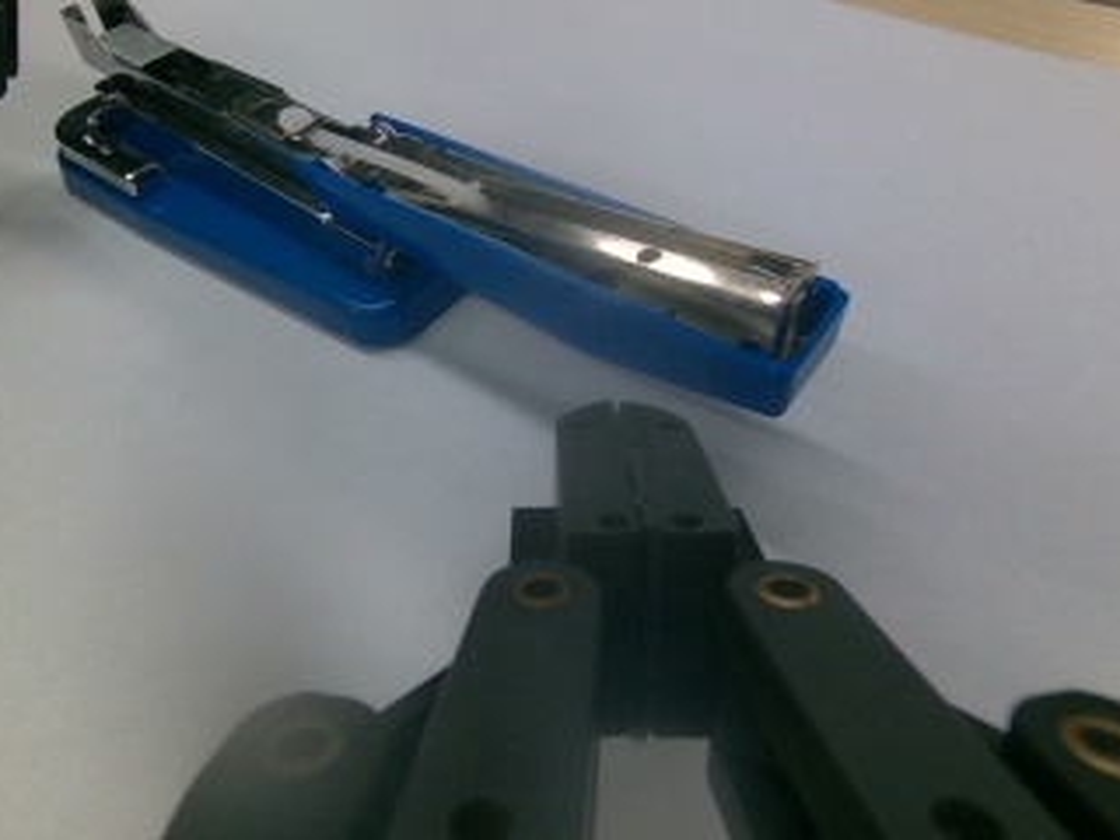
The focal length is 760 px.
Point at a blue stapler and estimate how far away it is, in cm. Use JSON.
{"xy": [362, 218], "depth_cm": 16.1}
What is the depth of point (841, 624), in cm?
6.2
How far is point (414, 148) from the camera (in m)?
0.163
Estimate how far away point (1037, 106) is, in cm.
22.1
